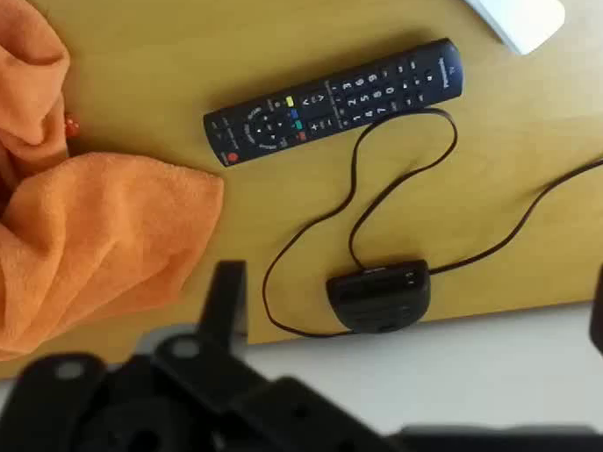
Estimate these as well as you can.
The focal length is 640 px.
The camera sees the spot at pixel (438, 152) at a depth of 577 millimeters.
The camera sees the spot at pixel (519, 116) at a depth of 558 millimeters.
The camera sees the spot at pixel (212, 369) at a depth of 109 millimeters.
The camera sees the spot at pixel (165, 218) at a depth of 567 millimeters.
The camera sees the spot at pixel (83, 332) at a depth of 679 millimeters.
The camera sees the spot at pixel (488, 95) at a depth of 547 millimeters.
